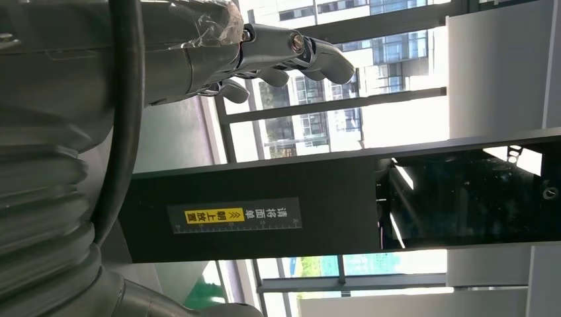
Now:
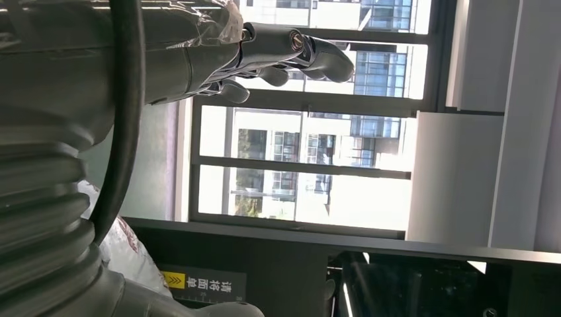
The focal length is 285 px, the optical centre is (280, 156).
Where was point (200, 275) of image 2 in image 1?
[255, 206]
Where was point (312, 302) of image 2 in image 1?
[364, 212]
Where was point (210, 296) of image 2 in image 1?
[269, 223]
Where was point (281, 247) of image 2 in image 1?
[325, 167]
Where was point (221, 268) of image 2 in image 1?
[273, 197]
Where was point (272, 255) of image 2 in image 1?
[318, 176]
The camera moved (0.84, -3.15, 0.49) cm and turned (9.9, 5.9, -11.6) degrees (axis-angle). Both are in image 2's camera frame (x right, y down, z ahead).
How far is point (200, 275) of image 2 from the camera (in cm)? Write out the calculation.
In image 1: (255, 206)
Lens distortion: small
Without the rotation = (255, 206) rotated by (-9.9, -5.9, 11.6) degrees = (208, 250)
Shift in y = 250 - 275 = -25 px
Pixels from centre = 250 - 156 = 94 px
Depth = (focal length * move down - pixels from centre * move ahead) / shift = (285 * (-3.15) - 94 * 0.49) / (-25) = (-897.75 - 46.06) / (-25) = -943.81 / (-25) = 37.8 cm
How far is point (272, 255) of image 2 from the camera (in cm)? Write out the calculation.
In image 1: (318, 176)
Lens distortion: small
Without the rotation = (318, 176) rotated by (-9.9, -5.9, 11.6) degrees = (279, 230)
Shift in y = 230 - 255 = -25 px
Pixels from centre = 230 - 156 = 74 px
Depth = (focal length * move down - pixels from centre * move ahead) / shift = (285 * (-3.15) - 74 * 0.49) / (-25) = (-897.75 - 36.26) / (-25) = -934.01 / (-25) = 37.4 cm
